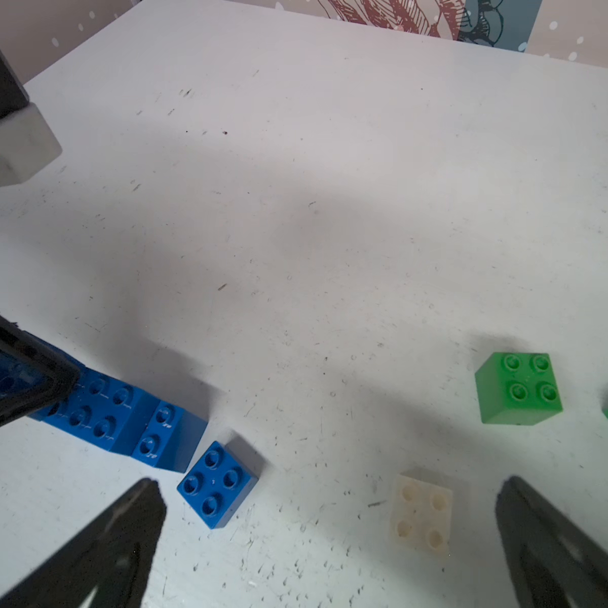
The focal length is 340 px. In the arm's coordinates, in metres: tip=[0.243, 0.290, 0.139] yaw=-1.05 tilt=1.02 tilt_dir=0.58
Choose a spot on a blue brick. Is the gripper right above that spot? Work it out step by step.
Blue brick: at (219, 482)
Where the gripper would land: (351, 512)
Error right in the image ≈ -0.075 m
Error up in the image ≈ 0.013 m
Image right, in the arm's axes = (cos(yaw), sin(yaw)) = (cos(-1.05), sin(-1.05)) = (0.498, -0.867)
Image up, in the arm's axes = (-sin(yaw), cos(yaw)) = (0.867, 0.498)
Move = error right * image right + error up * image up = -0.075 * (0.498, -0.867) + 0.013 * (0.867, 0.498) = (-0.026, 0.071) m
Goal = tip + move = (0.243, 0.290) + (-0.026, 0.071) = (0.217, 0.361) m
Length of the move = sqrt((-0.026)^2 + 0.071^2) = 0.076 m
Lined up (within 0.02 m)? 0.076 >= 0.02, so no
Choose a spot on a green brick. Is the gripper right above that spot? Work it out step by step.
Green brick: at (520, 397)
Where the gripper would land: (351, 512)
Error right in the image ≈ 0.097 m
Error up in the image ≈ 0.052 m
Image right, in the arm's axes = (cos(yaw), sin(yaw)) = (cos(-1.05), sin(-1.05)) = (0.498, -0.867)
Image up, in the arm's axes = (-sin(yaw), cos(yaw)) = (0.867, 0.498)
Move = error right * image right + error up * image up = 0.097 * (0.498, -0.867) + 0.052 * (0.867, 0.498) = (0.093, -0.058) m
Goal = tip + move = (0.243, 0.290) + (0.093, -0.058) = (0.336, 0.232) m
Length of the move = sqrt(0.093^2 + (-0.058)^2) = 0.110 m
Lined up (within 0.02 m)? 0.110 >= 0.02, so no
